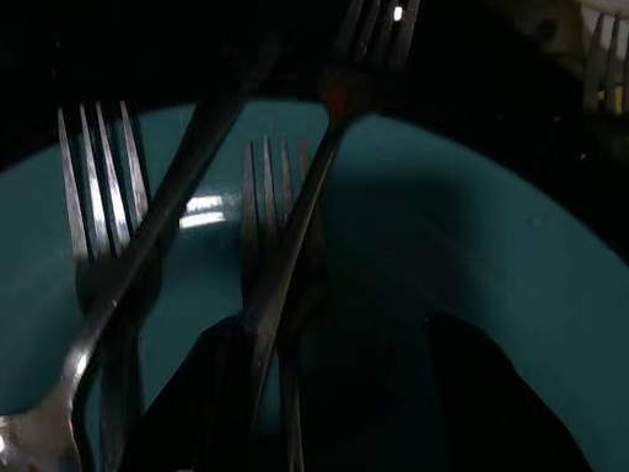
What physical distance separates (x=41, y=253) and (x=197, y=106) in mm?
57

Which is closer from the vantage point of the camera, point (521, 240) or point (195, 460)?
point (195, 460)

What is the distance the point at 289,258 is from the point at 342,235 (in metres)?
0.026

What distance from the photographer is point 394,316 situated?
0.417 feet

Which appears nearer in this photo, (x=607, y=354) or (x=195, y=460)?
(x=195, y=460)

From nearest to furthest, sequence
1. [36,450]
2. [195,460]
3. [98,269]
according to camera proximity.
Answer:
[195,460]
[36,450]
[98,269]

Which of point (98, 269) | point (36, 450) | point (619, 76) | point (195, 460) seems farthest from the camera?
point (619, 76)

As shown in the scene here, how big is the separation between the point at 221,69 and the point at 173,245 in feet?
0.200

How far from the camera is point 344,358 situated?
0.394 feet

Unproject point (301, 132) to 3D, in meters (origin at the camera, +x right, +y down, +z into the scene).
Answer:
(-0.004, -0.029, 0.137)

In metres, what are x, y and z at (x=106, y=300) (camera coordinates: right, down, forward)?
(-0.045, 0.014, 0.106)

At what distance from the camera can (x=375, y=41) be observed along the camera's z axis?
0.543 ft

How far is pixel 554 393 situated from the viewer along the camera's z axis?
11.4 centimetres

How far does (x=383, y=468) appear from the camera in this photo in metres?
0.103

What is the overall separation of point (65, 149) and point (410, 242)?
9.6cm

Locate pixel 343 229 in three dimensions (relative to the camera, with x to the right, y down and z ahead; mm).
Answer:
(8, -2, 132)

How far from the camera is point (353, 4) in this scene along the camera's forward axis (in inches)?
6.60

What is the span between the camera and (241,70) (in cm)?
15.3

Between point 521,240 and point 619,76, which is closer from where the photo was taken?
point 521,240

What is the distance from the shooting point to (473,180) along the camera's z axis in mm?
132

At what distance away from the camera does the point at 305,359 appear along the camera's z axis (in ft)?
0.372

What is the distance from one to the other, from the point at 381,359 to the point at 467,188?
1.97 inches
